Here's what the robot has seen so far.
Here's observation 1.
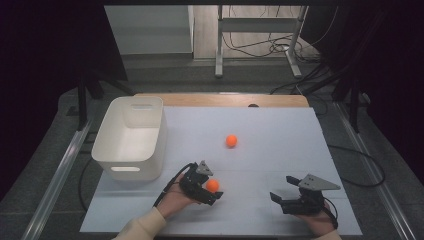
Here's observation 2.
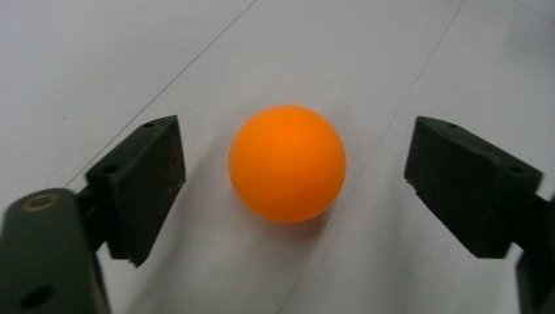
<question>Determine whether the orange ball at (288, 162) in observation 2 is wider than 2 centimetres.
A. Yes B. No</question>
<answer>A</answer>
